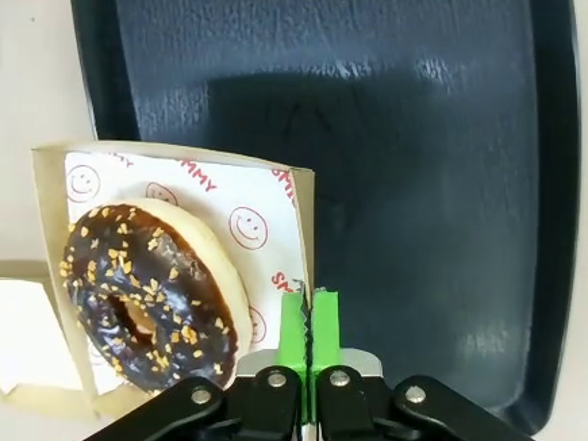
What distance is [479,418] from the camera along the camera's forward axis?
89 mm

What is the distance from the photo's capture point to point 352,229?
0.307 metres

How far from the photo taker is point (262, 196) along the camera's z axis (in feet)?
0.540

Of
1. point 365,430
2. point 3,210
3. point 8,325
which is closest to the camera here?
point 365,430

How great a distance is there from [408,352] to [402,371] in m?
0.018

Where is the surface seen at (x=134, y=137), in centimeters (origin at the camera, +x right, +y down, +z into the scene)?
(-10.5, -5.3, 30.6)

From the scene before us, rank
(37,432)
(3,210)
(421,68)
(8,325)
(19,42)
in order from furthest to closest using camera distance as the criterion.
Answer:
(37,432)
(8,325)
(3,210)
(19,42)
(421,68)

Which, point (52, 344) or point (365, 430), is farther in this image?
point (52, 344)

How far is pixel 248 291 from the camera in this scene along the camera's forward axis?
0.178m

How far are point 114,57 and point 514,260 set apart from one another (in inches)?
11.39

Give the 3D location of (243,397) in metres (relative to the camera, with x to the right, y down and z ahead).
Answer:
(-0.011, 0.040, 0.105)

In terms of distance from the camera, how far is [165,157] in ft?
0.568

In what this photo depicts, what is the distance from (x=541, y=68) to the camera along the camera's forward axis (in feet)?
0.821

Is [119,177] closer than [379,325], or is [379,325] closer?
[119,177]

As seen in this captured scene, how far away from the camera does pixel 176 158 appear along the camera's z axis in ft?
0.564

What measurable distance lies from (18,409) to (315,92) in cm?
45.9

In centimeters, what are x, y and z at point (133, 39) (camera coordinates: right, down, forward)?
(-10.2, -11.3, 28.5)

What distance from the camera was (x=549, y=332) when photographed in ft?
0.982

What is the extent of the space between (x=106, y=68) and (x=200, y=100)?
65 millimetres

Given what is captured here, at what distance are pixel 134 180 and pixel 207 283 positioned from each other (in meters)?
0.050

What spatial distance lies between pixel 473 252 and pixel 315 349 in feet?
0.684

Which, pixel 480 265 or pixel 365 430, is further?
pixel 480 265

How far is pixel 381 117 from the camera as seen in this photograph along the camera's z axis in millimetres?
278
